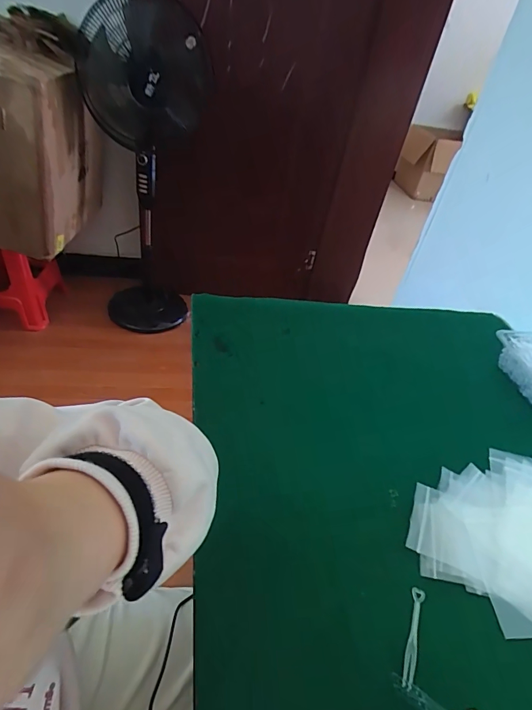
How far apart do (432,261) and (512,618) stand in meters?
1.030

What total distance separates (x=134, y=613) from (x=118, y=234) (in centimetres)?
171.0

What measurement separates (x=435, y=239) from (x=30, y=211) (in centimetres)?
121.8

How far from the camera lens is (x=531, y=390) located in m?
0.616

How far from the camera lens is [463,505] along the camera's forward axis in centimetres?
44.6

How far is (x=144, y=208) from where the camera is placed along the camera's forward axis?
5.552 ft

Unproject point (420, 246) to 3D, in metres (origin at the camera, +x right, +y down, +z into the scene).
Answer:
(0.435, -0.300, 1.198)

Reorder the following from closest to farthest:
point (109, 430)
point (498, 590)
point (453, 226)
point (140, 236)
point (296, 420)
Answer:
point (109, 430) → point (498, 590) → point (296, 420) → point (453, 226) → point (140, 236)

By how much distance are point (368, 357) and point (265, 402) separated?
8.60 inches

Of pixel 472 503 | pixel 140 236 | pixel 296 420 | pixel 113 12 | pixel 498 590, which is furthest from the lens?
pixel 140 236

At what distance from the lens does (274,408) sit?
2.562ft

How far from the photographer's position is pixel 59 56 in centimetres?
138.9

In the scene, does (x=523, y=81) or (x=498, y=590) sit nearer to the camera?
(x=498, y=590)

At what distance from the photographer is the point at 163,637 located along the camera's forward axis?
1.479 ft

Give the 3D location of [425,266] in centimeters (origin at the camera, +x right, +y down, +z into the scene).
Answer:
(46.6, -25.3, 124.2)

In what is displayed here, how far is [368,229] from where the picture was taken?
2.216m

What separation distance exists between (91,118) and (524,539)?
1.593m

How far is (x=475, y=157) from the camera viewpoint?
986 mm

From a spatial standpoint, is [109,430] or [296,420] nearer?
[109,430]

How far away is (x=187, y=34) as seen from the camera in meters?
1.324

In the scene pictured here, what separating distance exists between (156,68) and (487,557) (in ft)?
4.531

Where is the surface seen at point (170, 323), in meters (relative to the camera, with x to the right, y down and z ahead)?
(-0.442, -0.136, 1.881)

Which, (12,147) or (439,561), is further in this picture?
(12,147)
